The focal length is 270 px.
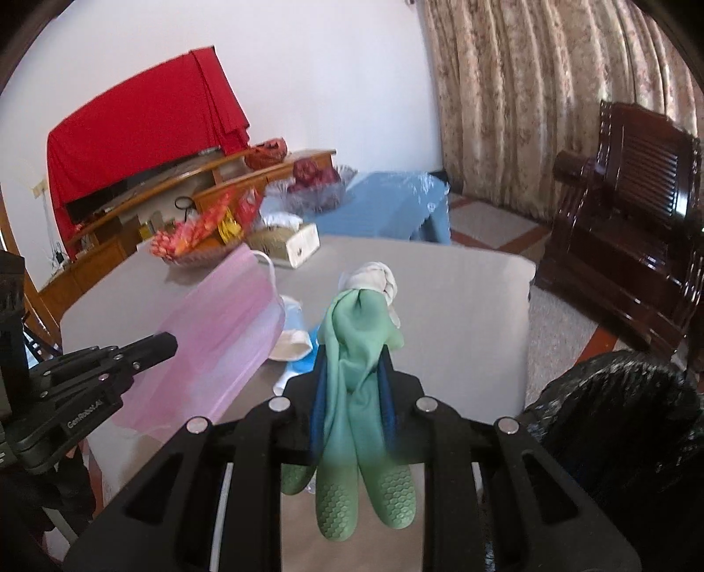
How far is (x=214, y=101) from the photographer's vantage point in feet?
3.261

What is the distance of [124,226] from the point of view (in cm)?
115.0

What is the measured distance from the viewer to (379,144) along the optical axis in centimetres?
196.0

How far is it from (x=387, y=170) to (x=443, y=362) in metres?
2.143

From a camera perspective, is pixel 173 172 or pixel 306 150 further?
pixel 306 150

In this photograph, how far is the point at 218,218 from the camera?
480 mm

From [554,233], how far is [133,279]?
1.542 m

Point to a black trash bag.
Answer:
(616, 409)

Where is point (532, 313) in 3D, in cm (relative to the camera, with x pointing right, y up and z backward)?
(73.1, -10.1, -92.6)

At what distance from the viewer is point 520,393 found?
21.7 cm

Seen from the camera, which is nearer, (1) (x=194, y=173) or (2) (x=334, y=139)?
(1) (x=194, y=173)

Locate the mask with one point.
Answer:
(211, 339)

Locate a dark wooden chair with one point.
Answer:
(634,211)

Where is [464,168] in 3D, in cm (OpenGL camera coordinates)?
(93.7, 101.1, -197.8)

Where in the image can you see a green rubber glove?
(354, 387)

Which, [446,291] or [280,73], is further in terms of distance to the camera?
[280,73]

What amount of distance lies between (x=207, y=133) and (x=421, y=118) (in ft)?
5.883

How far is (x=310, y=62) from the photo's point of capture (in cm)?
137.8

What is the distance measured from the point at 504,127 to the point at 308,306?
201.0 cm

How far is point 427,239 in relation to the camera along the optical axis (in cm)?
104.5

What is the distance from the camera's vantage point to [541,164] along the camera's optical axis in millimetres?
1362
